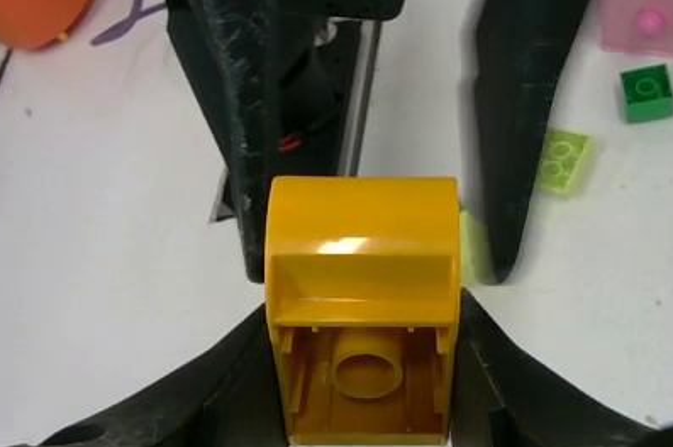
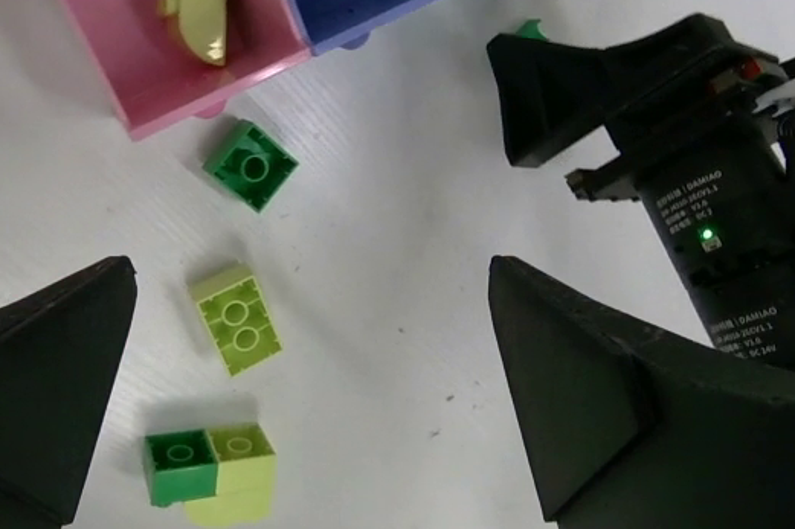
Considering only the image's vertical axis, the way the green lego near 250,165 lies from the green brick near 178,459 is up.
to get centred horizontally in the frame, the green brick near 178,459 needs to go right.
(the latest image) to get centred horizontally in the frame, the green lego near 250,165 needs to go right.
